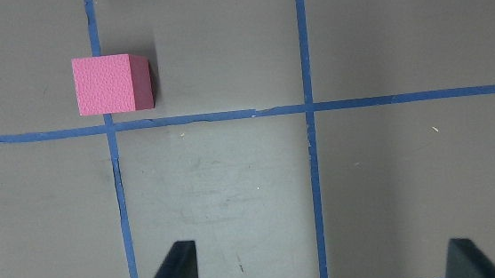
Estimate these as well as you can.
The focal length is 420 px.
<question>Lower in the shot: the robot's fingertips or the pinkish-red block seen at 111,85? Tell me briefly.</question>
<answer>The robot's fingertips are lower in the shot.</answer>
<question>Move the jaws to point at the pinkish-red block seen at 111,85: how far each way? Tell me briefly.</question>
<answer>You'd go 20.5 centimetres to the left and 4.3 centimetres up.</answer>
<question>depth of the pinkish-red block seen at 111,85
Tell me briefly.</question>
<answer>About 43.1 centimetres from the camera.</answer>
